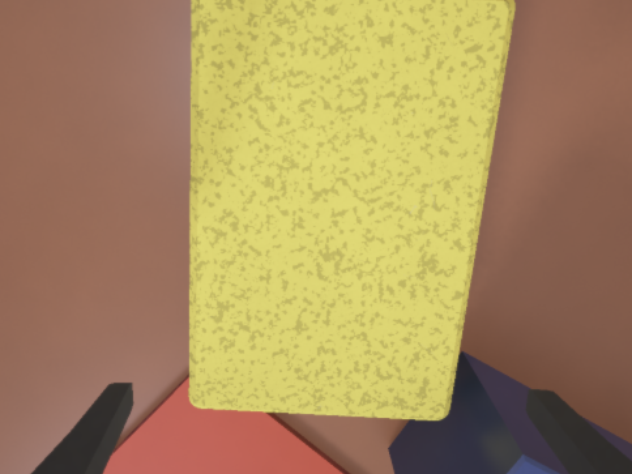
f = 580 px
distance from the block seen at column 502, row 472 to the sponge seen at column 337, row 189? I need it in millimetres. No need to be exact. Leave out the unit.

72

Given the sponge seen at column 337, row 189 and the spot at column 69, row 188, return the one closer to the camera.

sponge seen at column 337, row 189

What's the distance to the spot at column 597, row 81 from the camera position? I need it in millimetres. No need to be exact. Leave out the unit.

150

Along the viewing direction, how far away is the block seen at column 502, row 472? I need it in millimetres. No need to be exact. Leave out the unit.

131

